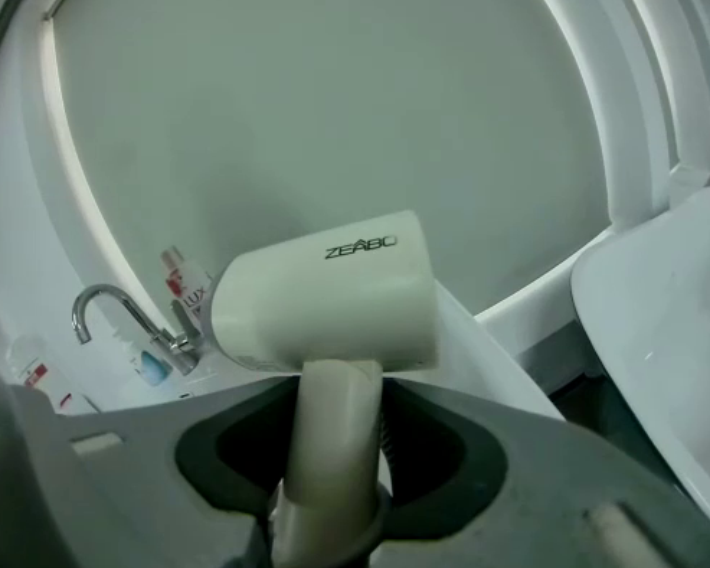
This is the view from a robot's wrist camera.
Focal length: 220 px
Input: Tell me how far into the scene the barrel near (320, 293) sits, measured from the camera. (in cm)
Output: around 8 centimeters
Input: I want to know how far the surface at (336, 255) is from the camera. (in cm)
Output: around 8 centimeters
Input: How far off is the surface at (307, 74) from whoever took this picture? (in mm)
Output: around 329 millimeters
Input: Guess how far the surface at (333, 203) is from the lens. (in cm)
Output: around 45 centimeters
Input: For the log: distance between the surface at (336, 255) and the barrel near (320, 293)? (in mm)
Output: around 16 millimeters
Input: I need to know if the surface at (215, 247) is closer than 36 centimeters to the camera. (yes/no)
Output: no
